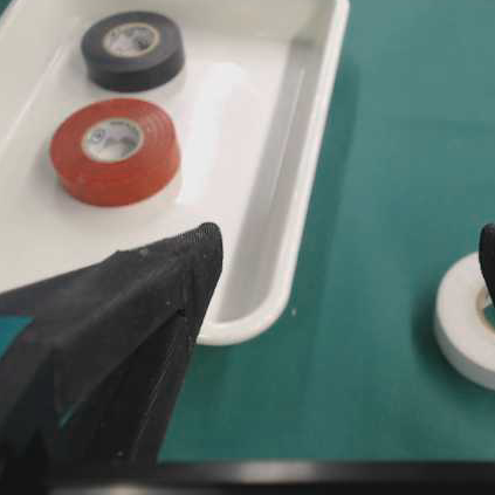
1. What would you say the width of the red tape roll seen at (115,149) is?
That'd be about 70 millimeters.
